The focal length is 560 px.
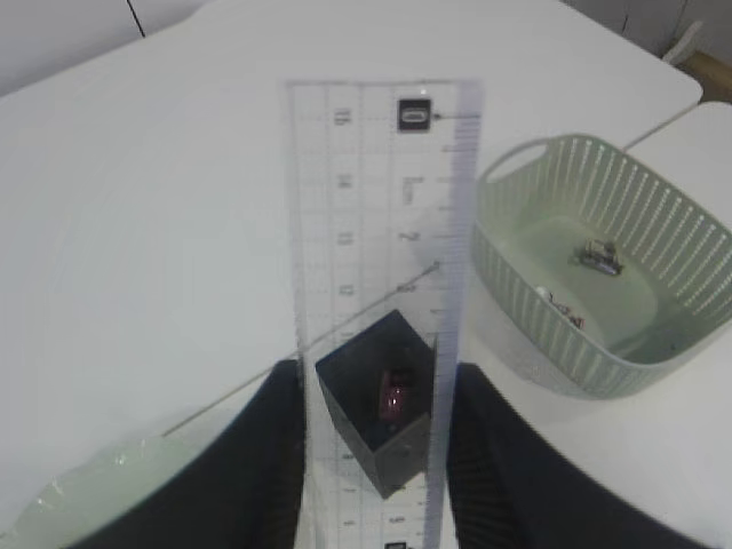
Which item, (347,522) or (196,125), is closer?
(347,522)

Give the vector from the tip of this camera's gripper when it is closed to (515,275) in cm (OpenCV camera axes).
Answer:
(11.1, -1.7, 30.9)

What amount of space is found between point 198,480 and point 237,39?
833mm

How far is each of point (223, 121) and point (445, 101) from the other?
666 millimetres

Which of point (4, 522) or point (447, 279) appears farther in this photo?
point (4, 522)

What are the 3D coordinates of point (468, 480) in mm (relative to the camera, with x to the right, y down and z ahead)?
(18, 40, 101)

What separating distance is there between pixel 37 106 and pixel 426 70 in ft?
1.712

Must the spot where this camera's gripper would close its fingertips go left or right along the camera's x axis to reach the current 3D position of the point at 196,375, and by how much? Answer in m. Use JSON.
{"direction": "left", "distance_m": 0.154}

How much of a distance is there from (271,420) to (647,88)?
71.0 centimetres

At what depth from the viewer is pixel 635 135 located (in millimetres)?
625

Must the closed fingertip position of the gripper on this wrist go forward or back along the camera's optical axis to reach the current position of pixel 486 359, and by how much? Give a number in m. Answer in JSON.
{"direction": "forward", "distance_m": 0.364}

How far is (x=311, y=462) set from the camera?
126mm

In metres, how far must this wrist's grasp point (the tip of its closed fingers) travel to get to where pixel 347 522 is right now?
0.035

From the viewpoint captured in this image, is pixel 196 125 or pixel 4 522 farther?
pixel 196 125

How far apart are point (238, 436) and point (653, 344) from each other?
0.464 metres

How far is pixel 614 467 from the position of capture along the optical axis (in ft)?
1.388

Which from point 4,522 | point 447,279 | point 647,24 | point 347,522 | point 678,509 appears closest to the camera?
point 447,279

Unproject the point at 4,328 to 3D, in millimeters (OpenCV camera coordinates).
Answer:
(-353, 70, 552)

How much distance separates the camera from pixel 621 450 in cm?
43.0

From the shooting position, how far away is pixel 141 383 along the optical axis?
1.650ft

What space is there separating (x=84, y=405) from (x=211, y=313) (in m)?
0.131

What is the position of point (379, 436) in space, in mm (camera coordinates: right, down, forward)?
(2, 38, 119)

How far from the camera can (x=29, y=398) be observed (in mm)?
504

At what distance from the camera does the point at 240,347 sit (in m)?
0.515

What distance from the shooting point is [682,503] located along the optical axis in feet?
1.325

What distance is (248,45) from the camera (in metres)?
0.807

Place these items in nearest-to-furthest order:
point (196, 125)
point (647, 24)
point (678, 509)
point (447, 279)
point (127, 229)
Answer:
point (447, 279), point (678, 509), point (127, 229), point (196, 125), point (647, 24)
